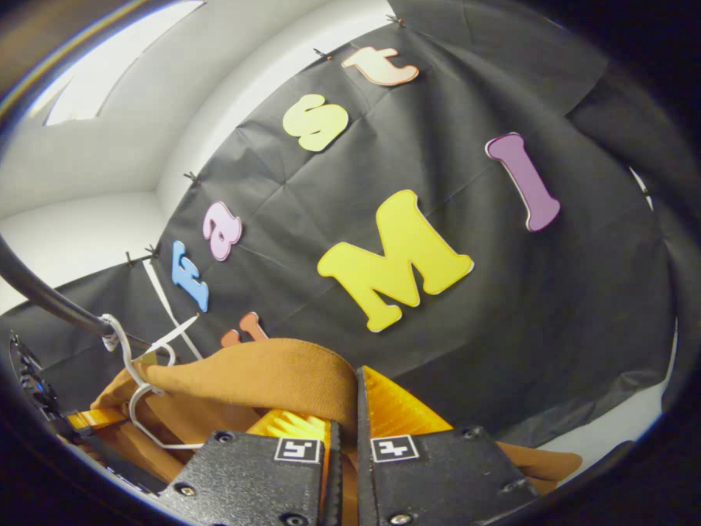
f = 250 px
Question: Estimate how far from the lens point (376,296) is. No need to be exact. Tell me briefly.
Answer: 25 inches from the camera.

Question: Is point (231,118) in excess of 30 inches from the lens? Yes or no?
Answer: Yes.

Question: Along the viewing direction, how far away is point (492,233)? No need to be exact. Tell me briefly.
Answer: Approximately 21 inches.

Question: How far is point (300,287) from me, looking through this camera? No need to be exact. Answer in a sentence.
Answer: The depth is 29 inches.

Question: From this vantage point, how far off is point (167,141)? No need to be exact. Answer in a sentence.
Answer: I'd estimate 58 inches.

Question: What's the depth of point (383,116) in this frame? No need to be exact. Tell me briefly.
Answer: 24 inches from the camera.

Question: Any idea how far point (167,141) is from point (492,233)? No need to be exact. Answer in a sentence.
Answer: It's about 96 inches.

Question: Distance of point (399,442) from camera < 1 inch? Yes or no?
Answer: No.

